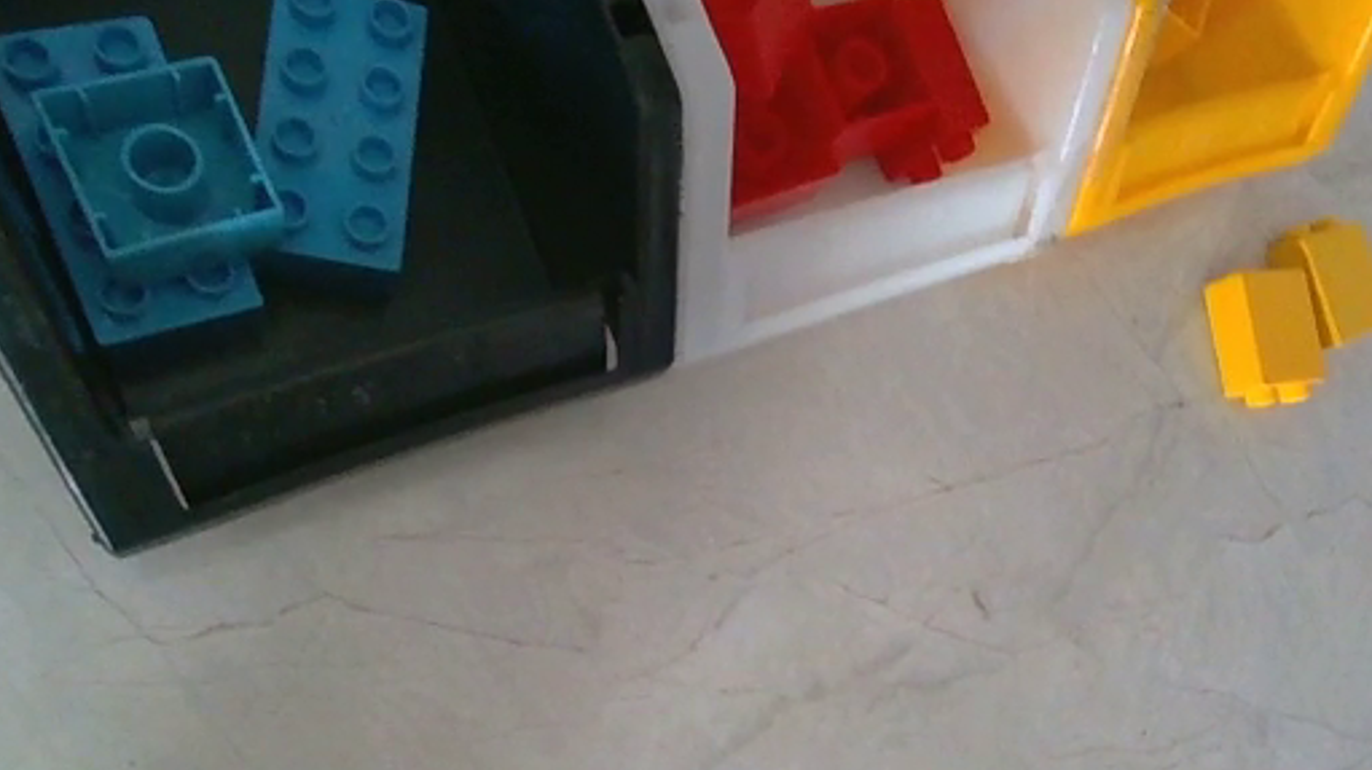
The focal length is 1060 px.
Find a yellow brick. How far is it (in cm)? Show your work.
Pixel: (1330, 250)
Opposite edges: (1306, 226), (1360, 334)
Span in the image = √((1360 − 1306)² + (334 − 226)²) = 121 px
Actual span ≈ 4.1 cm
Depth = focal length × actual span / span in the image = 1060 × 4.1 / 121 = 35.9 cm
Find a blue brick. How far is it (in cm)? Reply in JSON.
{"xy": [345, 57], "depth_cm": 22.8}
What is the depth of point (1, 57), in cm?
19.8
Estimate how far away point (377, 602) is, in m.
0.24
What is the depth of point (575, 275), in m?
0.24
